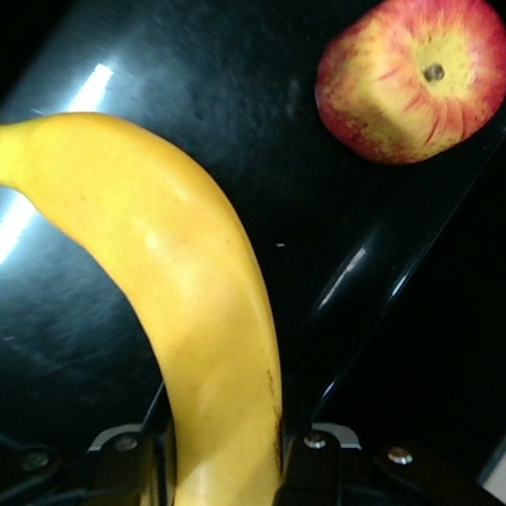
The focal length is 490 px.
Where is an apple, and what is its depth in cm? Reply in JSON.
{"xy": [415, 76], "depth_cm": 18.3}
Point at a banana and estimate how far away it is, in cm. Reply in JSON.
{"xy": [122, 190], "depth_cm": 12.8}
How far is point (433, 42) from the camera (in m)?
0.18
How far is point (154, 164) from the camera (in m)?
0.13
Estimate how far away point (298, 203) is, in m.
0.24
